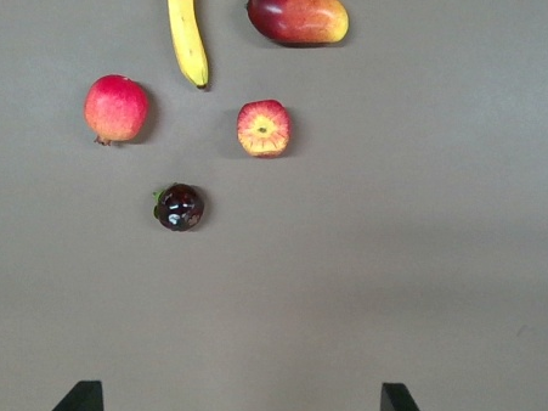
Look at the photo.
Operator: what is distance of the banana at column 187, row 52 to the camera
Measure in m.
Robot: 0.567 m
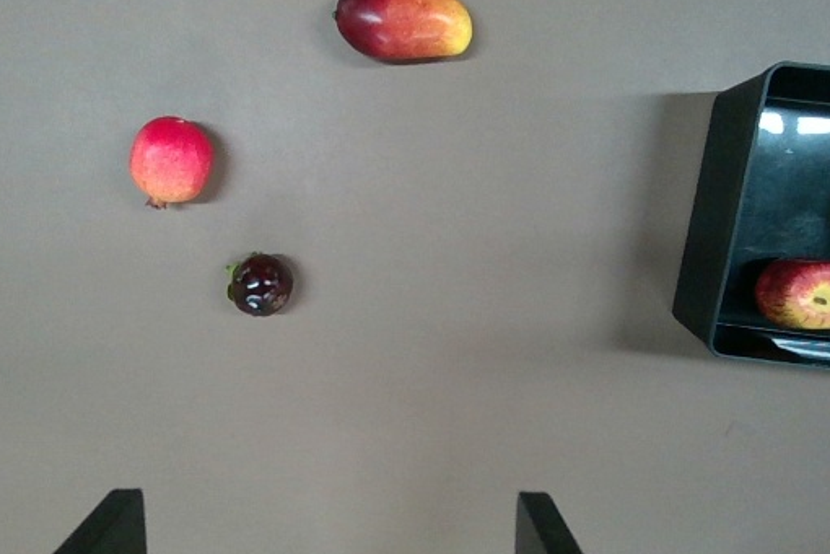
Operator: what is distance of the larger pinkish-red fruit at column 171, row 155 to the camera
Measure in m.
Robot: 0.563 m
